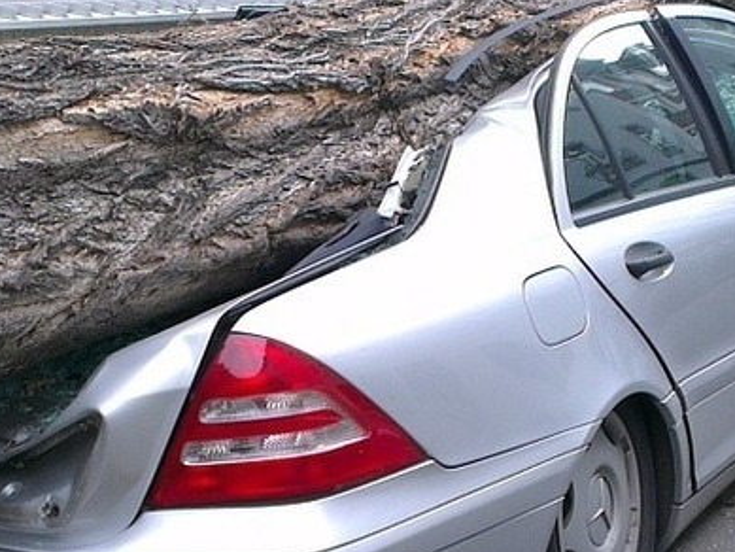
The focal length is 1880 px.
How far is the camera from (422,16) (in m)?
5.70

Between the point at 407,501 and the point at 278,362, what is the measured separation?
1.35 feet

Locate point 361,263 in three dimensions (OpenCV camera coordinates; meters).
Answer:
(-0.01, -0.03, 4.12)

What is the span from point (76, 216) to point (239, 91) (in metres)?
0.78

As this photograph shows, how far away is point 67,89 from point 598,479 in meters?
1.60

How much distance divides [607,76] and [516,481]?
1.49m

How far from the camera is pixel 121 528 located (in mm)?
3832

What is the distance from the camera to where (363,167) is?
4.99m

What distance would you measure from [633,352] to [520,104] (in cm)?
74

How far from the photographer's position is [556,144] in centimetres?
479

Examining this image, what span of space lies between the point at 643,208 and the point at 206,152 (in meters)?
1.17

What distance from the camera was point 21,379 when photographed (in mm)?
4313

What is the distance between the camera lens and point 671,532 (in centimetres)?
500

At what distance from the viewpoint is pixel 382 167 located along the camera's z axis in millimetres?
5037

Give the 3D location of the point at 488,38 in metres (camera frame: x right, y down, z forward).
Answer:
(0.36, -0.70, 5.58)

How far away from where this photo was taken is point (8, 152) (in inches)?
162

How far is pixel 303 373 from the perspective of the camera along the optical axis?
383 cm

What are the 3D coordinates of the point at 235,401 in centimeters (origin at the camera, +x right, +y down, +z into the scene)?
(-27, 26, 382)
